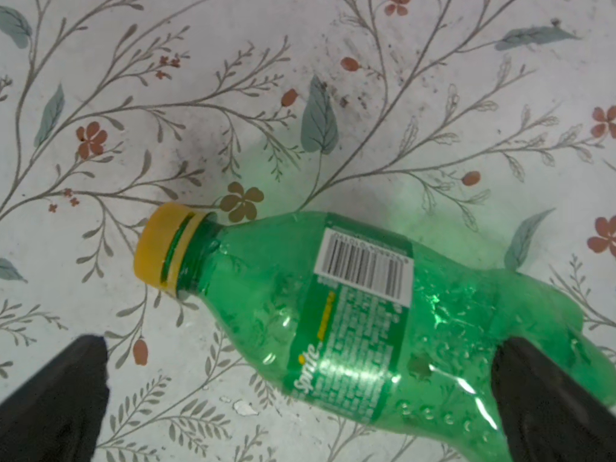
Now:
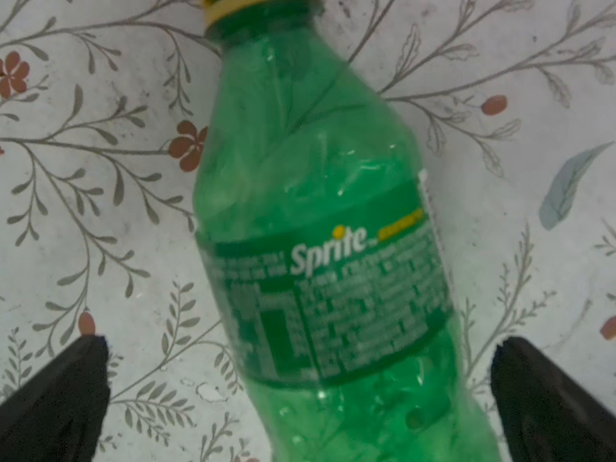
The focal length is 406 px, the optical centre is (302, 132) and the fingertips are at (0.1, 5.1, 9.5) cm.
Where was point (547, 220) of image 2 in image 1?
[510, 265]
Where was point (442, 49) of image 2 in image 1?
[433, 135]
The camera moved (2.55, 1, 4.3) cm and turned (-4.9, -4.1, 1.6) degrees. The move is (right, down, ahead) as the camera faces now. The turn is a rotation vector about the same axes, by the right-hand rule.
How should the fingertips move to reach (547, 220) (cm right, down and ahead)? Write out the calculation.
Match in image 1: (510, 265)
Lens distortion: small
Corrected for the turn = (510, 265) rotated by (4.9, 4.1, -1.6) degrees = (546, 226)
Shift in y = 226 - 220 = 6 px, too small to triangulate
Estimated depth ≈ 13.5 cm
Right of the camera ≈ 8.1 cm
Down from the camera ≈ 2.7 cm
Offset = (right, down, depth) - fingertips = (8.1, 2.7, 13.5) - (0.1, 5.1, 9.5) = (8.0, -2.4, 4.0) cm
Between the fingers? no
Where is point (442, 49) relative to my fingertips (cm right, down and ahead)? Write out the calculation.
Match in image 1: (433, 135)
Lens distortion: small, but non-square pixels can throw off triangulation
Estimated depth ≈ 13.6 cm
Right of the camera ≈ 4.7 cm
Down from the camera ≈ -2.6 cm
Offset = (right, down, depth) - fingertips = (4.7, -2.6, 13.6) - (0.1, 5.1, 9.5) = (4.6, -7.7, 4.1) cm
Between the fingers? no
